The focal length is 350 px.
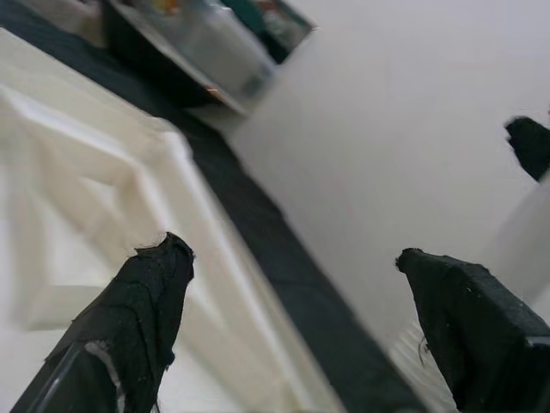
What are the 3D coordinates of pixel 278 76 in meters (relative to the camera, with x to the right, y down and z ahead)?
(-0.007, -0.330, 0.884)

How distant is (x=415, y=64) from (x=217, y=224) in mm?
650

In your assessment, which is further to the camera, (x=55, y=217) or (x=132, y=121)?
(x=132, y=121)

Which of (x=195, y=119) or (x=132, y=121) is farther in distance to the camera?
(x=195, y=119)

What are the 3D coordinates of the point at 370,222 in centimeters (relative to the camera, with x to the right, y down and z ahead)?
(19.4, 3.4, 75.5)

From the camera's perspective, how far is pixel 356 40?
0.819 metres

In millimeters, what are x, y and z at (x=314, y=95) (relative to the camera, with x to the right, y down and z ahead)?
(79, -265, 837)

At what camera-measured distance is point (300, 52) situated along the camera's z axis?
869mm

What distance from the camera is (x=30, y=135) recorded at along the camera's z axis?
25.6 centimetres

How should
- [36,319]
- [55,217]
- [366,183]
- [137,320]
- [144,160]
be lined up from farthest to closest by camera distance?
[366,183] > [144,160] > [55,217] > [36,319] > [137,320]

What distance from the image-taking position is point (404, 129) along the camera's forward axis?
0.764 m

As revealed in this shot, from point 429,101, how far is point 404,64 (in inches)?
4.06

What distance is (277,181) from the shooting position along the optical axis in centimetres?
84.0

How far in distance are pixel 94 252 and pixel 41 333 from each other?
0.076 metres

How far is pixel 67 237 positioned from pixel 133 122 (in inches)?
8.48

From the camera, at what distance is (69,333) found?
2.39 inches

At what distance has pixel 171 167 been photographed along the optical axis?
389 mm

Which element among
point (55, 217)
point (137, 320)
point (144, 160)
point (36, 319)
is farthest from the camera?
point (144, 160)

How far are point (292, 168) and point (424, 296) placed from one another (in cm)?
74.8

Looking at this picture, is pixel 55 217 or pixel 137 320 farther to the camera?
pixel 55 217

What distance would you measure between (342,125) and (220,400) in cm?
67.5

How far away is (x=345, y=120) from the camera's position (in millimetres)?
802

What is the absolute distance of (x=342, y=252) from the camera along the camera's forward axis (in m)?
0.765
